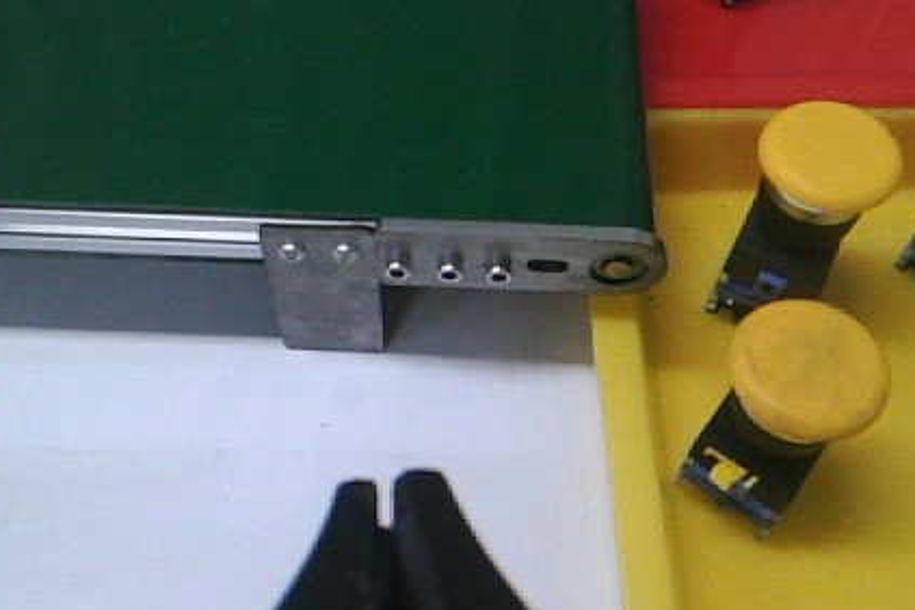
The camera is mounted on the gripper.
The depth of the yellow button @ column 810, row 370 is 0.261 m.
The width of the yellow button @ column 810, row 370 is 0.037 m.
